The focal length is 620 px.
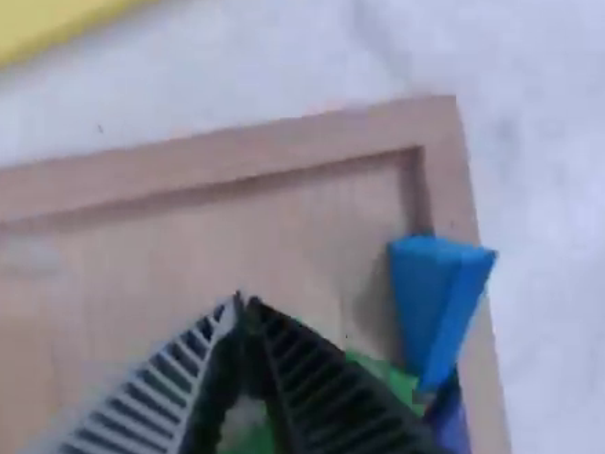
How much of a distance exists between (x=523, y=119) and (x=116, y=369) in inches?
4.11

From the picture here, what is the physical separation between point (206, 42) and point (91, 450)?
0.082 meters

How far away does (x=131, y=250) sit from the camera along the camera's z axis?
126 millimetres

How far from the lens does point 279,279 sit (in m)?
0.132

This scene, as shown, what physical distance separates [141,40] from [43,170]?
0.033m

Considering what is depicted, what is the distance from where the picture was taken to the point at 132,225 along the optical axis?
0.411ft

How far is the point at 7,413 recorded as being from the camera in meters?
0.123

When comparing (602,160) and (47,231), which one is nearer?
(47,231)

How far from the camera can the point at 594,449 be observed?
0.498 ft

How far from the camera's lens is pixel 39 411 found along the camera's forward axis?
0.408 ft

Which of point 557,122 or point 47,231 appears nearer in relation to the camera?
point 47,231

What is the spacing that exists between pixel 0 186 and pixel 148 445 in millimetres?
59

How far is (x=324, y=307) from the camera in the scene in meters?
0.135

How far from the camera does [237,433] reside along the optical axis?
12.5cm

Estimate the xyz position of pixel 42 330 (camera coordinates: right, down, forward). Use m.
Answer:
(-0.052, 0.021, 0.123)

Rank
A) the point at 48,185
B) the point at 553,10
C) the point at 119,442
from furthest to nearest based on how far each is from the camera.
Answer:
the point at 553,10, the point at 48,185, the point at 119,442

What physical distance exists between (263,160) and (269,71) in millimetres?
20

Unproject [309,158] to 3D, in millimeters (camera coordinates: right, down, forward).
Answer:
(1, -14, 127)

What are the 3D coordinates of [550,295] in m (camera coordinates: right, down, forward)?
(0.057, 0.016, 0.147)

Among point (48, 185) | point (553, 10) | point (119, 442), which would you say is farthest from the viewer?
point (553, 10)

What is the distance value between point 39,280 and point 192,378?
44mm

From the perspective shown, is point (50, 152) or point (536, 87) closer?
point (50, 152)

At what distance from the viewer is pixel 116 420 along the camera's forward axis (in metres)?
0.089
